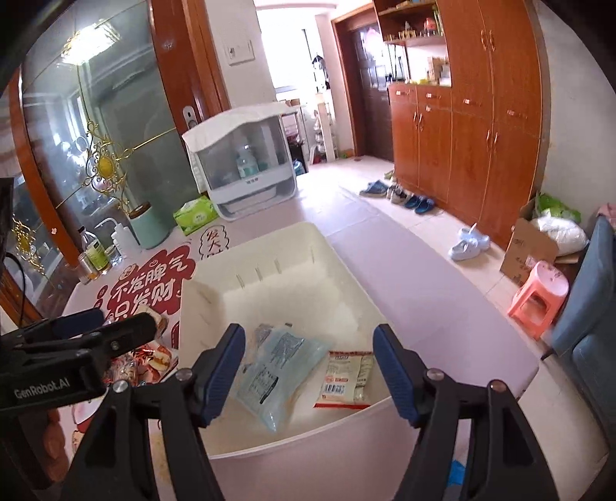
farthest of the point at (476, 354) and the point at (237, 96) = point at (237, 96)
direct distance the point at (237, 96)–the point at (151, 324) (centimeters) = 76
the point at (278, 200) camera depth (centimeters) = 68
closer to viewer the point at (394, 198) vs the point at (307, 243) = point at (307, 243)
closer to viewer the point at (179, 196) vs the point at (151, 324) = point at (151, 324)
